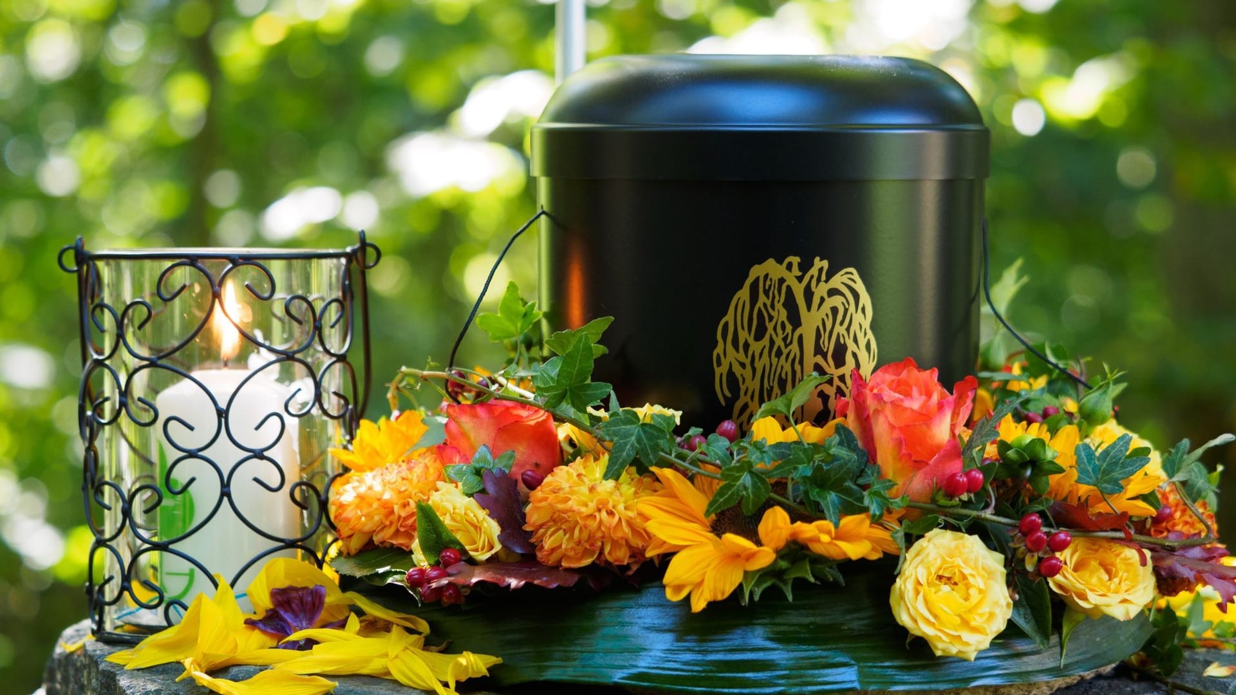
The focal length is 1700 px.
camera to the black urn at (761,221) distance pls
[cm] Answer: Somewhere near 72.9 centimetres.
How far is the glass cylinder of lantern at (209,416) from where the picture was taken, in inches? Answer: That's 29.6 inches.
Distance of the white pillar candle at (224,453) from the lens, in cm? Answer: It's about 75.6 centimetres away.
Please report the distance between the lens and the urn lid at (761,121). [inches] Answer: That's 28.2 inches.
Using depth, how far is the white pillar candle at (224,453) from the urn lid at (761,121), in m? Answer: It's about 0.278 metres.
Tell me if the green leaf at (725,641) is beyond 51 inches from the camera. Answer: Nope.
